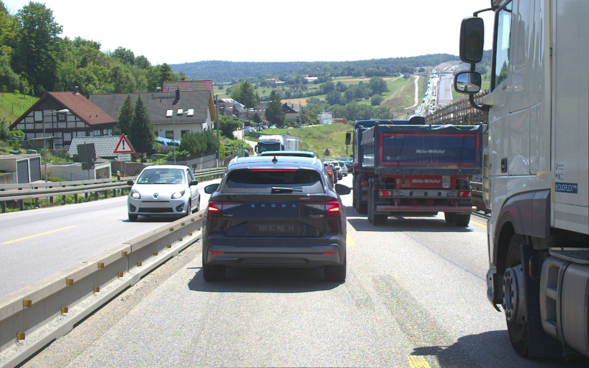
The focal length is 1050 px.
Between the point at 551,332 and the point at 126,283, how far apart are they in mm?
6315

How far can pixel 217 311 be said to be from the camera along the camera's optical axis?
35.6 ft

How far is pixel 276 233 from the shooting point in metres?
12.3

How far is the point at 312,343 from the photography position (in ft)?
29.5

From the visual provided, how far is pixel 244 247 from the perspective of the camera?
1232 cm

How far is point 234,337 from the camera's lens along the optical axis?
922 centimetres

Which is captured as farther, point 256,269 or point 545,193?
point 256,269

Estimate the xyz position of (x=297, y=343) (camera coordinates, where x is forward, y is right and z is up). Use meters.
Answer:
(8.90, 0.04, -1.37)

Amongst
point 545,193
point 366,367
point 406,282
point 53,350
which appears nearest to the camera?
point 545,193

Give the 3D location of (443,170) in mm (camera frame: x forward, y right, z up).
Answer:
(24356, 3496, 221)

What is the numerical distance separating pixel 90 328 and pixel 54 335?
1.05 m

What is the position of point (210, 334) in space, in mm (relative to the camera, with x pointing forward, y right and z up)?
(9355, -731, -1363)

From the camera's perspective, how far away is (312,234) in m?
12.3

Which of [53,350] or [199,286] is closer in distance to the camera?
[53,350]

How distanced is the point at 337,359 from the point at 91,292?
10.9 ft

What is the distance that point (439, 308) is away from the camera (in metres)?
11.1

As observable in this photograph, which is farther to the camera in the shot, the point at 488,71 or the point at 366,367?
the point at 488,71

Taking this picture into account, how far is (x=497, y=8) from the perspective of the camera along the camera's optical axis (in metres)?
8.74

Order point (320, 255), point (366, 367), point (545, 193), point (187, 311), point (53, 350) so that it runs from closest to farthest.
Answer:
point (545, 193), point (366, 367), point (53, 350), point (187, 311), point (320, 255)

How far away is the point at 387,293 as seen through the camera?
1239 cm

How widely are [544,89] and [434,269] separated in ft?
26.5

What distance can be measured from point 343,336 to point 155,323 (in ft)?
6.12

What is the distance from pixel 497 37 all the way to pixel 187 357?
11.8 ft
